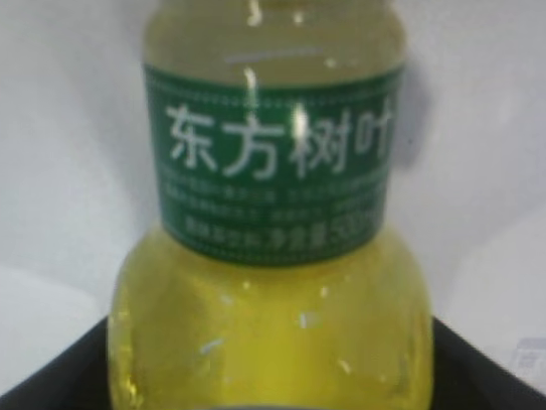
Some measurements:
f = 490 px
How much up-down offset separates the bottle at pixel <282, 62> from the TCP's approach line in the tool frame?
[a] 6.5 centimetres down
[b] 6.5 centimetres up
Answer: b
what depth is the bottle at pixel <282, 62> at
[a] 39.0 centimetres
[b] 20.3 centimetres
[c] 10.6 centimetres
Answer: c
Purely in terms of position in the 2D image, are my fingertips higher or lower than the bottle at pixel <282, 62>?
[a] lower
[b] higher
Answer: a
